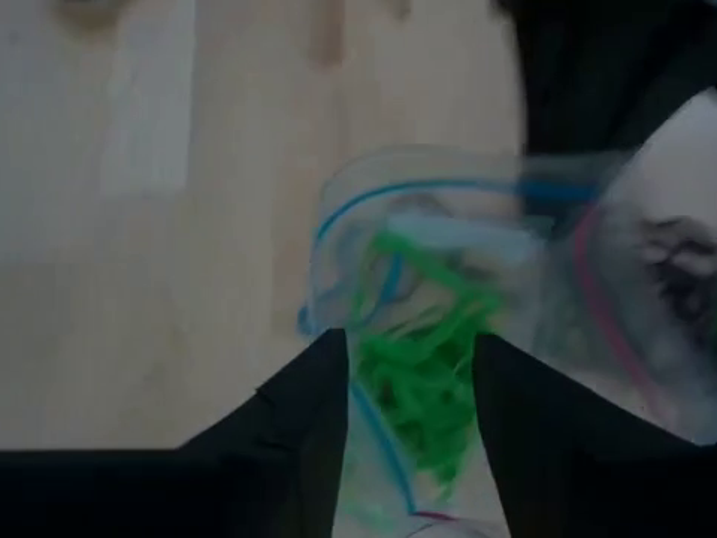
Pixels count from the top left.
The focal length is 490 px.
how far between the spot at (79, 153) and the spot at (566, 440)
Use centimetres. Around 26.5cm
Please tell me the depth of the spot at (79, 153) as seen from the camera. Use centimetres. Around 24.8cm
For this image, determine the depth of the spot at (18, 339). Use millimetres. Around 219mm
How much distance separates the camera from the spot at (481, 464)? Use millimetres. Around 233mm
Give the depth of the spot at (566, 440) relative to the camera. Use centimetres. Around 6.1cm
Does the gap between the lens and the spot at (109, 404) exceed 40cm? Nope
